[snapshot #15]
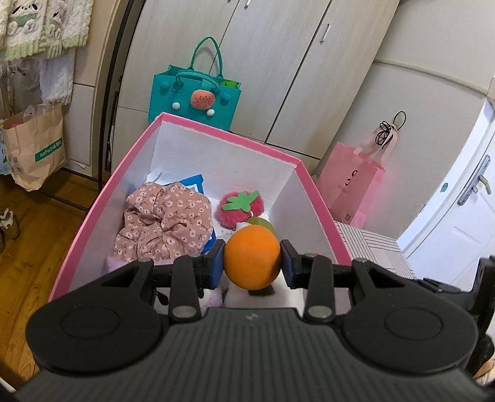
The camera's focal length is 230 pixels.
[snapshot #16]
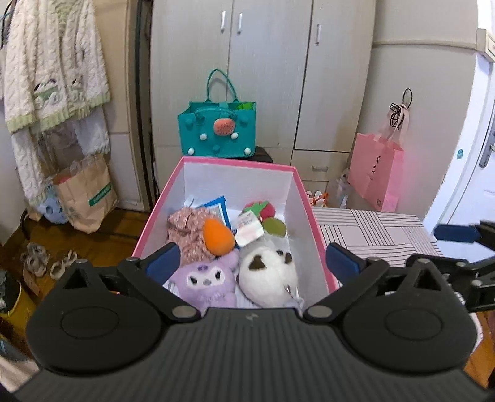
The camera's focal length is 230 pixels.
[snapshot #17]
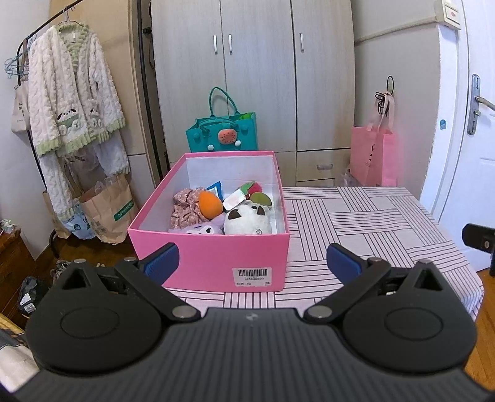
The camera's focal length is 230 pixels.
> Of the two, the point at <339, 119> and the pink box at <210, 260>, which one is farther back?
The point at <339, 119>
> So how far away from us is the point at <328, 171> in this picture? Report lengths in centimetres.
132.7cm
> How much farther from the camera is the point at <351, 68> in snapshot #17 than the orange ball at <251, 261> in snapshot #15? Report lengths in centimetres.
91.0cm
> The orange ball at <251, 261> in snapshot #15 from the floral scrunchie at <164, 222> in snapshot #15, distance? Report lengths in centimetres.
10.3cm
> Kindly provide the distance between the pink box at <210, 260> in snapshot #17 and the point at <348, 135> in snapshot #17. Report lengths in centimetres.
120.6cm
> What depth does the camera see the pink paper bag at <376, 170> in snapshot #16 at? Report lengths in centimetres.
85.6cm
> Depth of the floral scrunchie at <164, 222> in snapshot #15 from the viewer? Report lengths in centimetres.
19.6cm
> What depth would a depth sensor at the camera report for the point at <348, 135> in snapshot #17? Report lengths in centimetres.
122.8cm
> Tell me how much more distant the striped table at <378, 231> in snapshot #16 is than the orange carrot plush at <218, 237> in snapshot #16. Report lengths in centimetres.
15.1cm
